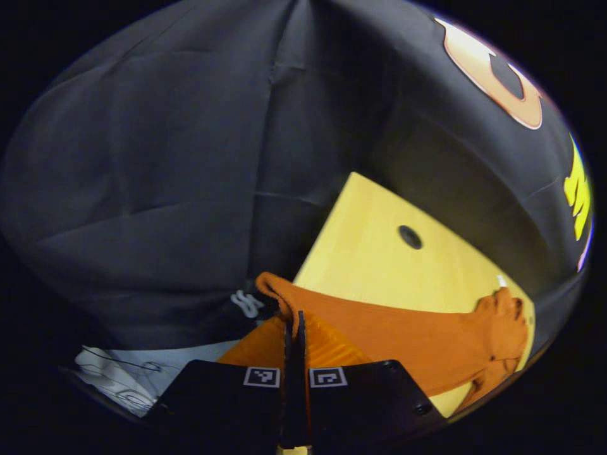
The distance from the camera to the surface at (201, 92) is 19.3 cm.
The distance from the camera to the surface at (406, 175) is 36.1 cm.
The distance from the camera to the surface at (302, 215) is 53.2 cm.
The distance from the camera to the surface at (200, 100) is 20.1 cm.
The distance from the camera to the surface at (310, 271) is 20.0 cm.
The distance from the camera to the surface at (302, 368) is 6.9 cm.
